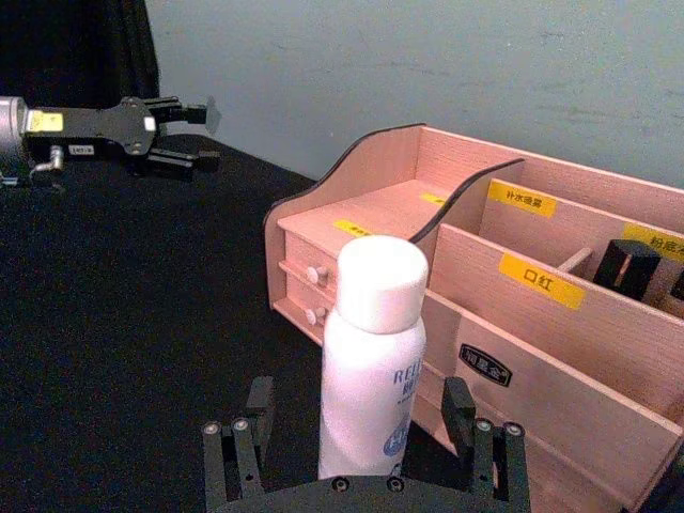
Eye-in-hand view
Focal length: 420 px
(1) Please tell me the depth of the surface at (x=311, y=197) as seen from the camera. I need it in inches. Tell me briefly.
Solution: The camera sees the surface at (x=311, y=197) at a depth of 13.7 inches.
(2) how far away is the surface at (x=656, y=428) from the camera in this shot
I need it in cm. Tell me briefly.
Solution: The surface at (x=656, y=428) lies at roughly 16.7 centimeters from the camera.
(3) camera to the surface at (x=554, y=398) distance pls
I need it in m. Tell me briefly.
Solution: The distance between the lens and the surface at (x=554, y=398) is 0.198 meters.
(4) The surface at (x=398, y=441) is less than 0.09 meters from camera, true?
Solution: No.
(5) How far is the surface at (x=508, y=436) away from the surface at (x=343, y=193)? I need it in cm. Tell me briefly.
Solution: The surface at (x=343, y=193) lies at a distance from the surface at (x=508, y=436) of about 26.8 centimeters.
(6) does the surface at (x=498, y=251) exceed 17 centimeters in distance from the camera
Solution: Yes.
